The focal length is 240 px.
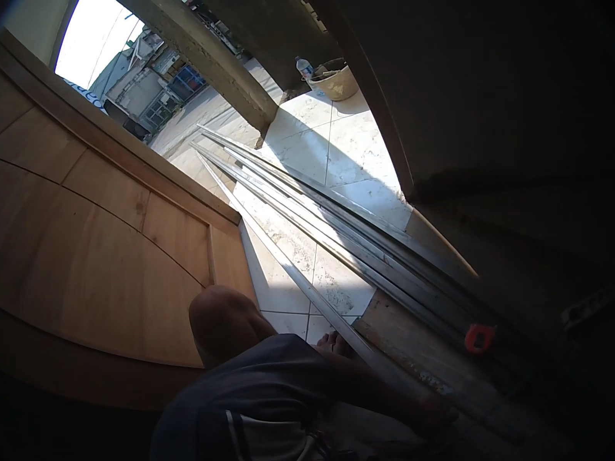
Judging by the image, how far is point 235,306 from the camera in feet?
1.337

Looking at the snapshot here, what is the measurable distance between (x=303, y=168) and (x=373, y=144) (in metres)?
0.364

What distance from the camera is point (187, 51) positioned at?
3.407 ft

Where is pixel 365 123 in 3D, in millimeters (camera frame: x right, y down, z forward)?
(291, -534, 1078)

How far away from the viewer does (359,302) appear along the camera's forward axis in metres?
0.680

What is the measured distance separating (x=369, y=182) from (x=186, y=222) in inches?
27.72

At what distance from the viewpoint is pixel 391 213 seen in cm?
74.2

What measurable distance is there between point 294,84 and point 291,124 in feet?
2.657

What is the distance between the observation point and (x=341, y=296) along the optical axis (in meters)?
0.725

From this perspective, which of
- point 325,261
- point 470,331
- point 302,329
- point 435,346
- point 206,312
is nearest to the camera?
point 206,312

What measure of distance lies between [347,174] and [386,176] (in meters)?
0.194

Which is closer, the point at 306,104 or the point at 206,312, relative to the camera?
the point at 206,312

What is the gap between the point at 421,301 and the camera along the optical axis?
1.853ft

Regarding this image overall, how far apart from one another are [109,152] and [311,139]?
39.53 inches

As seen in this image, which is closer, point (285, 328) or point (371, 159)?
point (285, 328)

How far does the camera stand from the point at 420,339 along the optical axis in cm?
53.1

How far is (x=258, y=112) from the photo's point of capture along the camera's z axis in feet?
4.986

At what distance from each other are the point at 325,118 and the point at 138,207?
3.571 feet

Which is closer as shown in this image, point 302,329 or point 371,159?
point 302,329

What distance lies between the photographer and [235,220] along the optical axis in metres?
1.139

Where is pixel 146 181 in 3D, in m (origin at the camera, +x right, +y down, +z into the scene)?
(-0.561, -0.173, 0.676)

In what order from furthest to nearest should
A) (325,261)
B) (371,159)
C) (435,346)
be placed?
(371,159), (325,261), (435,346)

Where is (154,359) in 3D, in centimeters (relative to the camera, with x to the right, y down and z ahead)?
(-32.4, 27.6, 37.0)
